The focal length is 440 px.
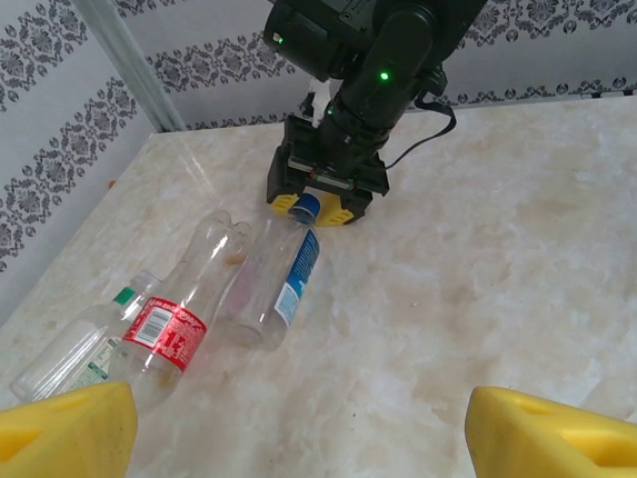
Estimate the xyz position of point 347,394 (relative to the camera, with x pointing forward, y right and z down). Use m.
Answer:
(0.345, 0.023, 0.123)

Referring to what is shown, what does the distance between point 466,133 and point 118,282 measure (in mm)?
445

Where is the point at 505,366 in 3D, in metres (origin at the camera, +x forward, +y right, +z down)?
(0.326, 0.138, 0.094)

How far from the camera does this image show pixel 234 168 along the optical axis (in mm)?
603

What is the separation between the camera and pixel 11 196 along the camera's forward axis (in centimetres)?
55.0

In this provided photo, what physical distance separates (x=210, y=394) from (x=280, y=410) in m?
0.071

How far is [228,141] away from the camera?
2.151ft

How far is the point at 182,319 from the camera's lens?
1.242 ft

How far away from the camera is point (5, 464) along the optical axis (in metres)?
0.057

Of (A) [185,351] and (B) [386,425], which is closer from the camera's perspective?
(B) [386,425]

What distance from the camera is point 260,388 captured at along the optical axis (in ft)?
1.210

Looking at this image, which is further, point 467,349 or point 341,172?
point 341,172

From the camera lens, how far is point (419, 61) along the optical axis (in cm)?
27.9

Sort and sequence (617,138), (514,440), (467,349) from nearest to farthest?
1. (514,440)
2. (467,349)
3. (617,138)

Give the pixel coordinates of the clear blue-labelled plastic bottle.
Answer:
[280,279]

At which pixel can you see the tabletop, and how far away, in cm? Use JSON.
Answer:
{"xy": [527, 266], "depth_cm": 37.6}

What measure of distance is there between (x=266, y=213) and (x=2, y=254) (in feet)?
1.143

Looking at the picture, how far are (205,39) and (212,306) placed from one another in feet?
1.429

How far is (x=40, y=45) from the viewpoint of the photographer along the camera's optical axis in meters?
0.580
